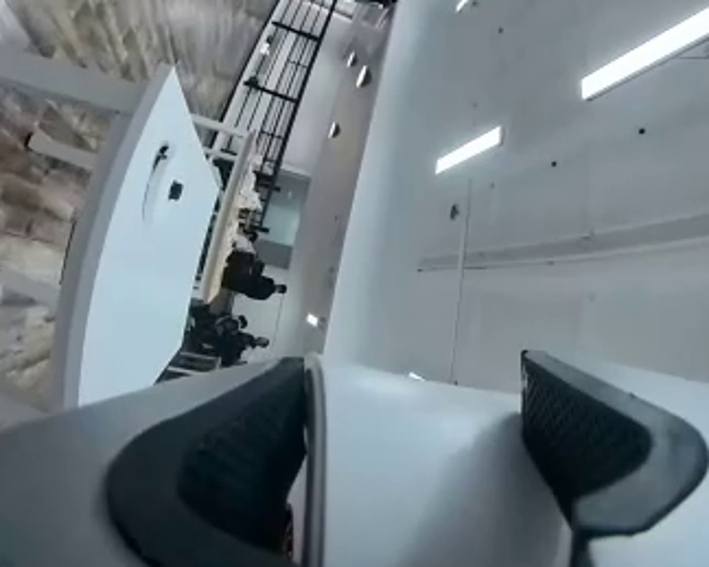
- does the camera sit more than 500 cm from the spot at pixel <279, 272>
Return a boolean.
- True
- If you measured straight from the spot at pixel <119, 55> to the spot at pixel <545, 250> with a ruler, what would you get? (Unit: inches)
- Roughly 129.8 in.
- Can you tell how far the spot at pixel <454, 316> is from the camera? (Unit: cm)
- Roughly 393.3 cm.
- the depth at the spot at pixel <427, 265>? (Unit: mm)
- Roughly 4699 mm.
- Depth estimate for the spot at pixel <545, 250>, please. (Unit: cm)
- Roughly 265.0 cm.
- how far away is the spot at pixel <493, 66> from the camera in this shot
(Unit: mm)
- Roughly 4064 mm.
